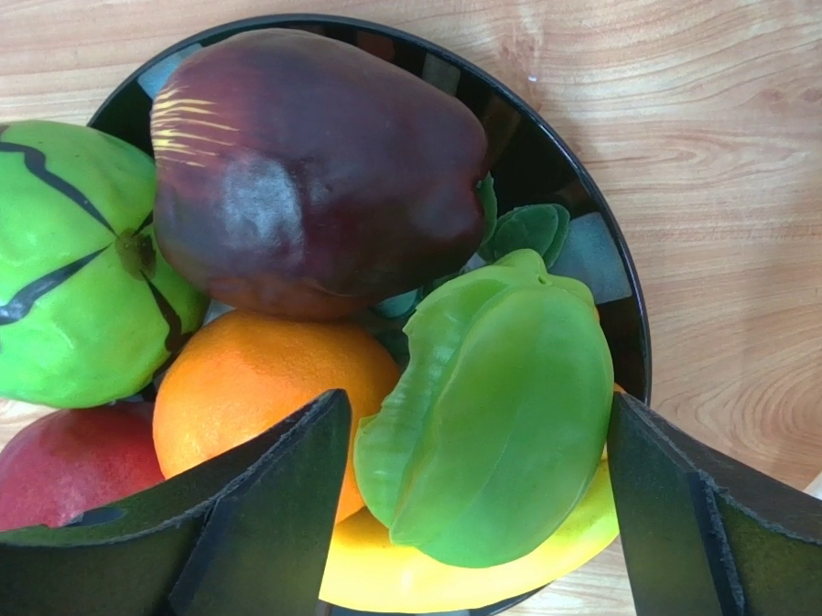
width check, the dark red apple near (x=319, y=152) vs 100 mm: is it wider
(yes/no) no
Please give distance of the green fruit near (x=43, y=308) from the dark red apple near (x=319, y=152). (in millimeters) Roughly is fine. approximately 83 mm
